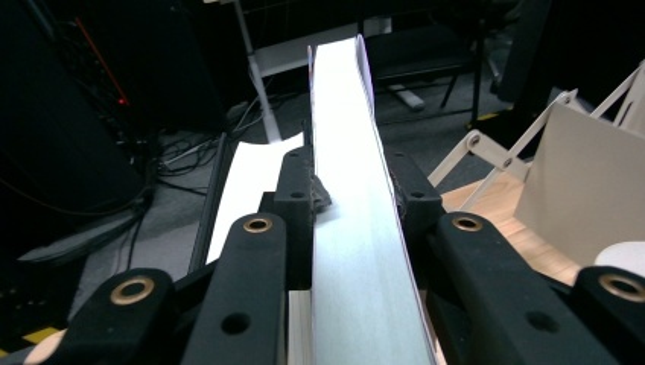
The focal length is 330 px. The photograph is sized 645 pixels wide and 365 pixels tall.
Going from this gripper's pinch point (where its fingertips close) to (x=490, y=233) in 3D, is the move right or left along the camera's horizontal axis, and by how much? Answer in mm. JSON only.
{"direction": "right", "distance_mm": 27}

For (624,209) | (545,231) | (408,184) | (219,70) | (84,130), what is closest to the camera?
(408,184)

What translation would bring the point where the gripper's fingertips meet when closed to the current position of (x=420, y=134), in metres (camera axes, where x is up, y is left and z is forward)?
(0.227, -0.447, 1.426)

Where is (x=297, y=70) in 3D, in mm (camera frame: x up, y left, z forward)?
(692, 154, 2033)

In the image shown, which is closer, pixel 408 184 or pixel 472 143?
pixel 408 184

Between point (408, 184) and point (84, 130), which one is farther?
point (84, 130)

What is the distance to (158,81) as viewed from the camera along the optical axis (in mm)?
1539

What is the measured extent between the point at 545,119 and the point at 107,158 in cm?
143.2

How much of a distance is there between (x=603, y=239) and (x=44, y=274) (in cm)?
158.0

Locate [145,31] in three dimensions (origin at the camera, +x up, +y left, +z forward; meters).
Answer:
(0.628, 0.732, 1.354)

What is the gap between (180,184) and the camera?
1.564m

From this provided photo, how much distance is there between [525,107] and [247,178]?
1469mm

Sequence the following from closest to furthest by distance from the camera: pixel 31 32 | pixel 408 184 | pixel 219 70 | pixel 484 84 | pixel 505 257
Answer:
pixel 505 257 < pixel 408 184 < pixel 31 32 < pixel 219 70 < pixel 484 84

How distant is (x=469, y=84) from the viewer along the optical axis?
5.925ft

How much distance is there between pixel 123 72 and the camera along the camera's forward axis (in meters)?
1.586

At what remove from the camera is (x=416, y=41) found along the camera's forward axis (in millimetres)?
1363

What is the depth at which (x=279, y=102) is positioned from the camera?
2.032m

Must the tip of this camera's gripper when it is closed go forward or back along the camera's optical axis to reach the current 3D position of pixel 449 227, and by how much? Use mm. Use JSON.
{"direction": "back", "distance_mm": 38}

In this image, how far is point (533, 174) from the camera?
0.933 ft

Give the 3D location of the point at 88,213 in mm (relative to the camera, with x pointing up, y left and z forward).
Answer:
(-125, 951, 1334)

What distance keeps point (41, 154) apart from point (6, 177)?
11.9 cm

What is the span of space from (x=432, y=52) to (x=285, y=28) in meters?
0.879

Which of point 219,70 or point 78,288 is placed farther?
point 219,70

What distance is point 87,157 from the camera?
1231 millimetres

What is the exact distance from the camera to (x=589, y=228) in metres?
0.258

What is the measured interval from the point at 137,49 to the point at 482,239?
1725 mm

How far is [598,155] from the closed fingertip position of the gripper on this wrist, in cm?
21.9
